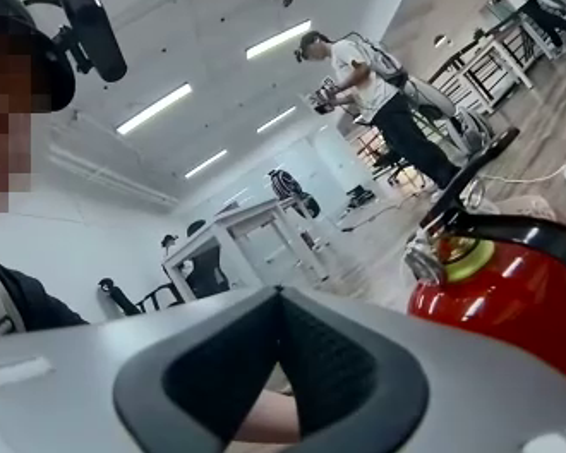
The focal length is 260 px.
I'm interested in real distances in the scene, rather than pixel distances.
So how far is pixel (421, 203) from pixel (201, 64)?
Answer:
approx. 4.03 m
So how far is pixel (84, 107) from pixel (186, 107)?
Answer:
approx. 1.96 m
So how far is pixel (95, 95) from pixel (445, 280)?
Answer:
approx. 4.49 m
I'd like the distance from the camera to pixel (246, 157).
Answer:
approx. 6.10 m
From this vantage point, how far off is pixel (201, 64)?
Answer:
approx. 3.76 m
